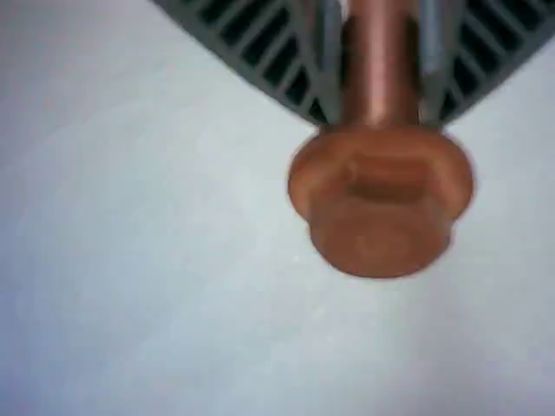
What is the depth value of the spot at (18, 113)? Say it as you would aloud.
one hundred eighty-five millimetres
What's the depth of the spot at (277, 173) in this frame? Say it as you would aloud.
one hundred eighty-seven millimetres
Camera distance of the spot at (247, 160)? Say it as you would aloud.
one hundred eighty-six millimetres
